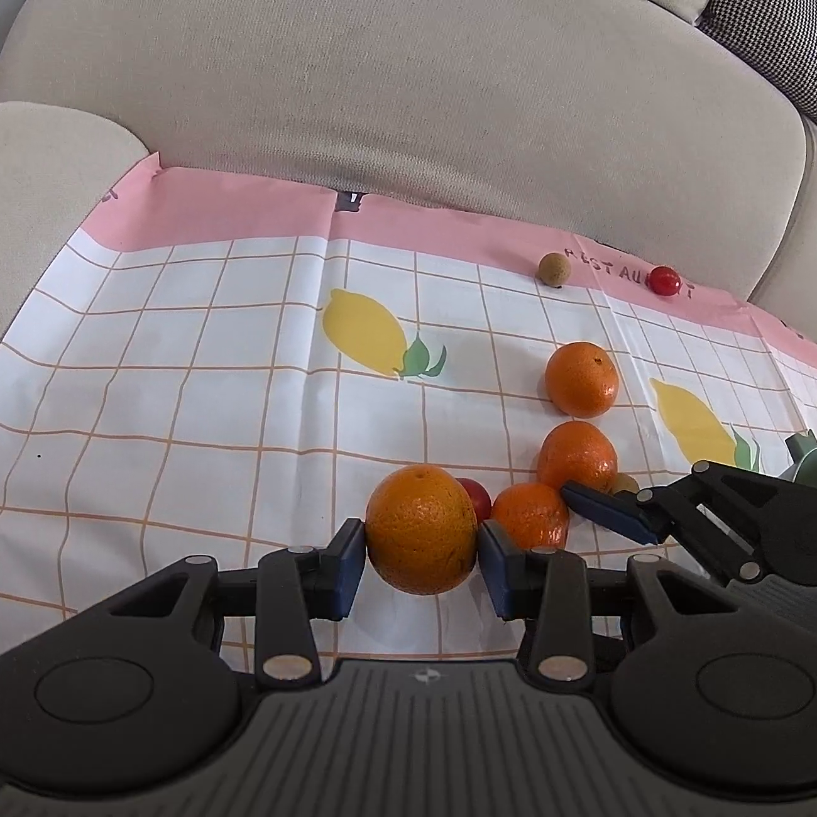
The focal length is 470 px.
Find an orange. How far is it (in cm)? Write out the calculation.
Location: (418, 515)
Edge pixels: (421, 465), (421, 594)
Span in pixels = 594 - 465 = 129 px
Actual span ≈ 4.0 cm
Depth = focal length · actual span / span in pixels = 470 · 4.0 / 129 = 14.6 cm
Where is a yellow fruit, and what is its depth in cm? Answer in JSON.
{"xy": [359, 324], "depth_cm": 27.7}
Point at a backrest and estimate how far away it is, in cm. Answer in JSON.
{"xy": [604, 120], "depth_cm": 36.5}
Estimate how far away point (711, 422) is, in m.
0.322
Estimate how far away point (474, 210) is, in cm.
41.6
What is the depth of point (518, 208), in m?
0.420
